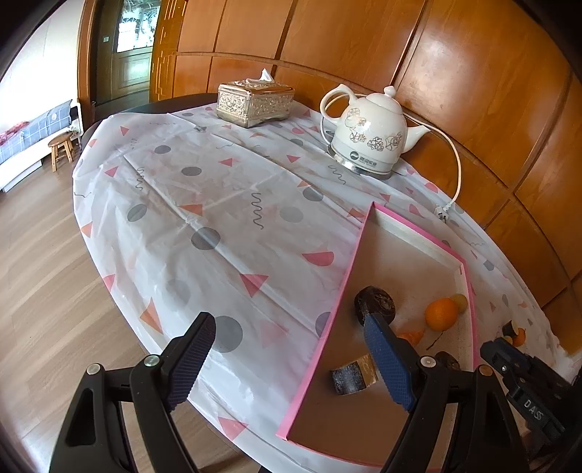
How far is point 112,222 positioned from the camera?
8.32 inches

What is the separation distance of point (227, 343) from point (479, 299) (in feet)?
1.303

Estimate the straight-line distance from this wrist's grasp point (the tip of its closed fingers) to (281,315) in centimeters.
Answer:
6.1

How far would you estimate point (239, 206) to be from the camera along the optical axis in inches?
10.50

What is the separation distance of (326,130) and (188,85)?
0.882 metres

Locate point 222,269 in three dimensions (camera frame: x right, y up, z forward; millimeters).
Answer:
(-63, -15, 203)

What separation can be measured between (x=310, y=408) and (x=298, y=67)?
77.3cm

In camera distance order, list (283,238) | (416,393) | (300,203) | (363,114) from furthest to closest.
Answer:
(363,114) > (300,203) > (283,238) > (416,393)

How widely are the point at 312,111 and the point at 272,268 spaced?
56.2 cm

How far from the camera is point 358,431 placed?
0.432 ft

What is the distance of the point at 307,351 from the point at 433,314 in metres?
0.143

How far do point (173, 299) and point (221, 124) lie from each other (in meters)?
0.426

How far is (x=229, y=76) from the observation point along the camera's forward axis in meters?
0.652

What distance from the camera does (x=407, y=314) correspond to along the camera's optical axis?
0.218 m

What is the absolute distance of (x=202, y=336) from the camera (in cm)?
9.2

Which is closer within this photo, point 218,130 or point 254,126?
point 218,130

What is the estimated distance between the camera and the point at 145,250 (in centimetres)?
19.6

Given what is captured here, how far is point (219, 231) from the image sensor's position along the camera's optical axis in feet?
0.760

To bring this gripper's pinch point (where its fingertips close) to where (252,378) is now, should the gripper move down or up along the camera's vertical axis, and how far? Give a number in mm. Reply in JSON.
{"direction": "down", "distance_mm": 61}

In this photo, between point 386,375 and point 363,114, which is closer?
point 386,375

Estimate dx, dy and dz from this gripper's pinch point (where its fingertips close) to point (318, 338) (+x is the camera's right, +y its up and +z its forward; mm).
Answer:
(25, -39, 52)

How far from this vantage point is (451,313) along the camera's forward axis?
18.8 centimetres

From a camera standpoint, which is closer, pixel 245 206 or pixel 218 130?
pixel 245 206

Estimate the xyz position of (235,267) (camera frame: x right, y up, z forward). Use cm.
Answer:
(-5.1, -1.3, 20.8)

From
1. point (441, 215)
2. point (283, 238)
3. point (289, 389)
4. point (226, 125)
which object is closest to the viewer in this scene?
point (289, 389)

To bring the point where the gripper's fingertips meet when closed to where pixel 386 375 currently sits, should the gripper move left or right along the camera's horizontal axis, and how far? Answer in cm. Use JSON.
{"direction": "right", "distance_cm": 4.1}

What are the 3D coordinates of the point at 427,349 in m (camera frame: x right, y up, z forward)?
(0.150, -0.104, 0.194)
